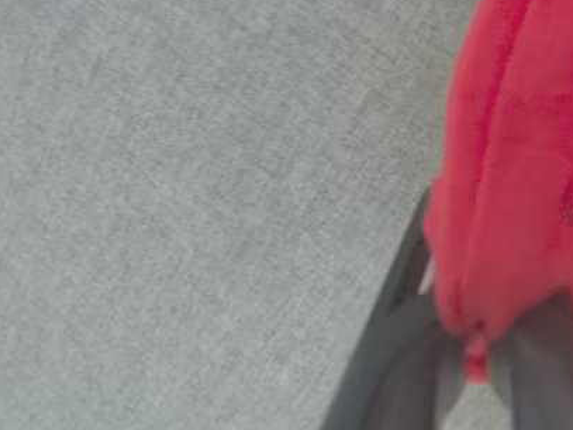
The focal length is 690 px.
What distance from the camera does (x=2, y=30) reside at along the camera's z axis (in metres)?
0.227

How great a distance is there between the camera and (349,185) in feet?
0.568

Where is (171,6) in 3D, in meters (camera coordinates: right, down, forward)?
(-0.028, -0.053, 0.187)

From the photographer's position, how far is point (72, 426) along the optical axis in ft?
0.882

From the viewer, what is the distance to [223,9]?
0.178 meters

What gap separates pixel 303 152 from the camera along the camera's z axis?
0.583 feet

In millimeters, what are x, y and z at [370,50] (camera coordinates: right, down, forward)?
(18, -38, 158)

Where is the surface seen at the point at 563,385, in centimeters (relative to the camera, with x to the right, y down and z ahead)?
(2.8, 1.8, 6.8)

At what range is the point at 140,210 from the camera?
0.216 metres

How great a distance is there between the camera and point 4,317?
0.270 metres

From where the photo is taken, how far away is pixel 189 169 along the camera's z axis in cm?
20.1

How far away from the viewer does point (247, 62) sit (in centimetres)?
17.9
